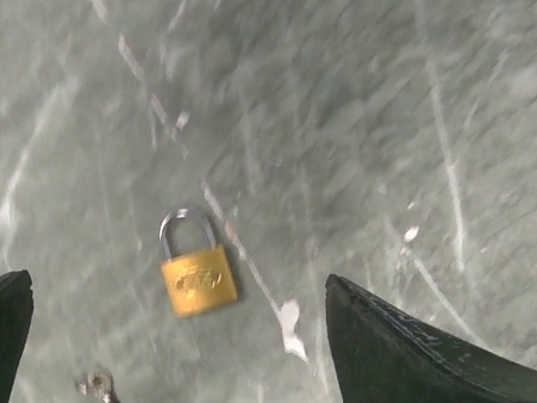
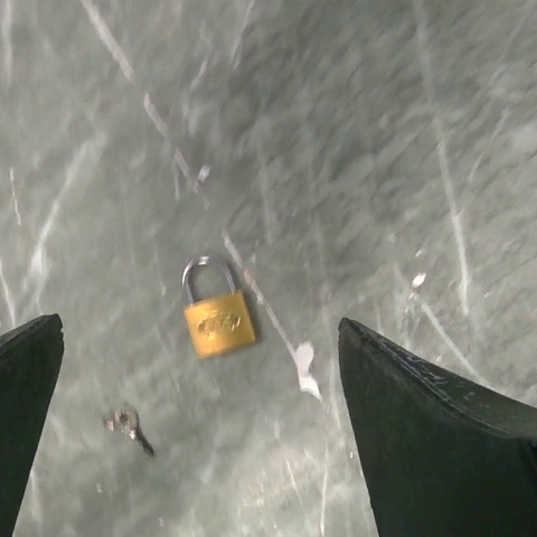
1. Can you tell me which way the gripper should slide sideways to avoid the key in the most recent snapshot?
right
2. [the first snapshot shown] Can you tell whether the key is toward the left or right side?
left
